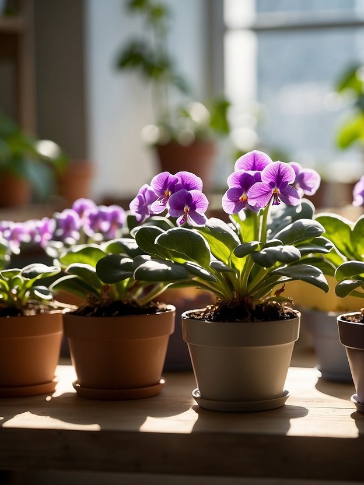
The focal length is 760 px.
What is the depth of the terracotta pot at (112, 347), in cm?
110.1
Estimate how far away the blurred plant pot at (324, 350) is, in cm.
124.2
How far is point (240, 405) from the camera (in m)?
1.023
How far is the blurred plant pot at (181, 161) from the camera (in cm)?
294.7
